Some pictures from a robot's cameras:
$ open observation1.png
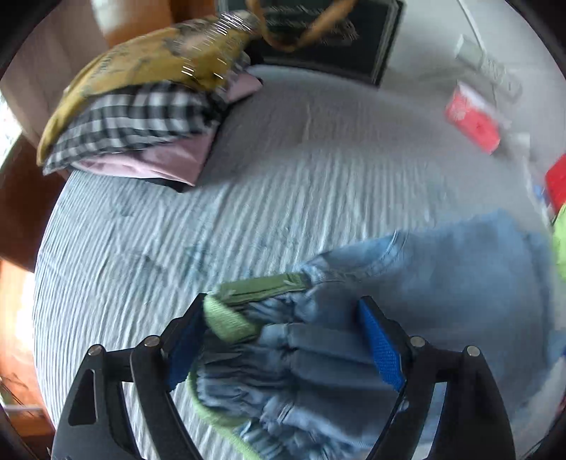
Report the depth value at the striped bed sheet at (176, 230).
It's roughly 177 mm from the lens.
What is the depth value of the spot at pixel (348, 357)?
Its depth is about 105 mm.
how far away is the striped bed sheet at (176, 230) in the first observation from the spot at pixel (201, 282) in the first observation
Looks like 54 mm.
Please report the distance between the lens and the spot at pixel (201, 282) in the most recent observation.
That's 161 mm.
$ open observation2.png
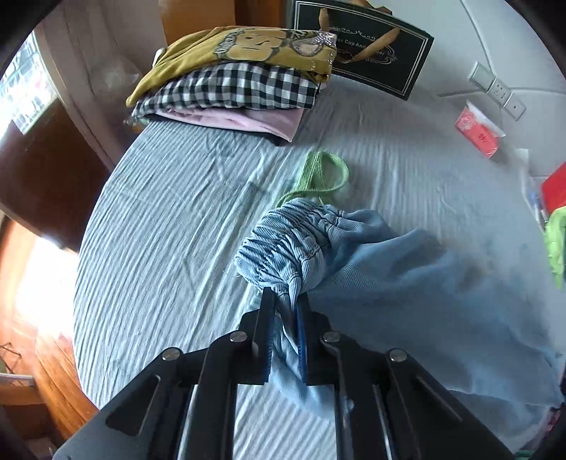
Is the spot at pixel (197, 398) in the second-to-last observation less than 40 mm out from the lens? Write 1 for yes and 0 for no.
0
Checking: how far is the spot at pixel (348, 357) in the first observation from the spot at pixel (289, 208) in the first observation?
Best guess: 128 mm.
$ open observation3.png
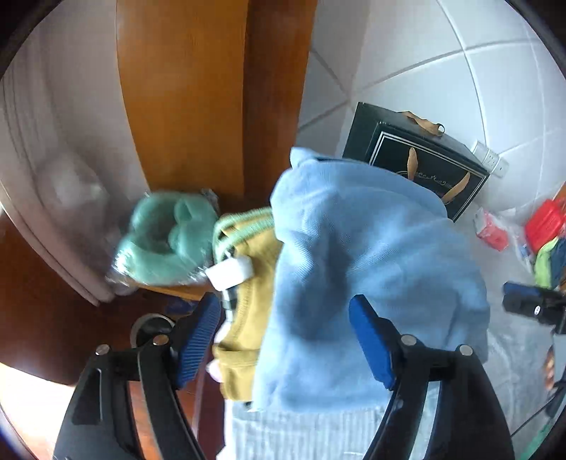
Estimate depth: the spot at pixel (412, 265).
Maybe 147 mm.
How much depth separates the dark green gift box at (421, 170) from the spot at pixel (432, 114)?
153 mm.
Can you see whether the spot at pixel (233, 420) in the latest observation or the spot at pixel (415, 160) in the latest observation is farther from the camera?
The more distant is the spot at pixel (415, 160) in the latest observation.
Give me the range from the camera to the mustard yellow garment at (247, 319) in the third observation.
Roughly 174 mm.
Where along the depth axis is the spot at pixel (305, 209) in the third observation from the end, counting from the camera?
It's roughly 187 mm from the lens.
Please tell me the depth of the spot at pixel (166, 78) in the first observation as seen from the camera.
About 103 mm from the camera.
